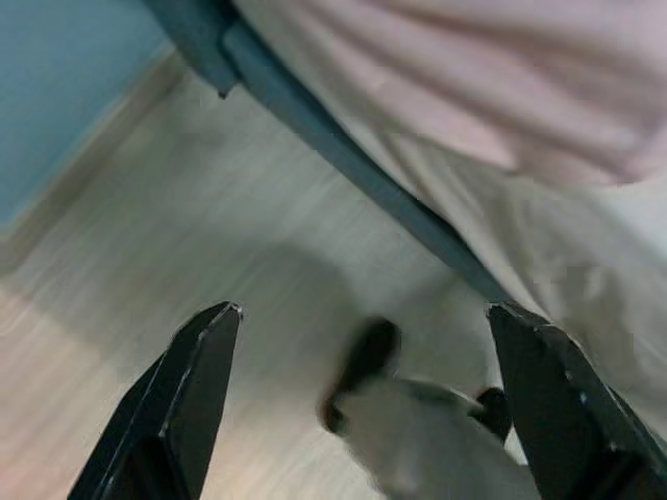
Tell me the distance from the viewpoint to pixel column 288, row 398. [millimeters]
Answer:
Roughly 645 millimeters.
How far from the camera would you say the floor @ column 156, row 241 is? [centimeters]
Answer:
It's about 65.3 centimeters away.
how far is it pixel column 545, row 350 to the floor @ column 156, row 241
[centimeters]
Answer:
I'd say 65.5 centimeters.
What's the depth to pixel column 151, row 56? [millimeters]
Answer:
Around 635 millimeters.
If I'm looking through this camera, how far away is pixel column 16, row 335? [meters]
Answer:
Looks like 0.627 meters.
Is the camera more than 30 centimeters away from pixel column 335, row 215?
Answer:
Yes
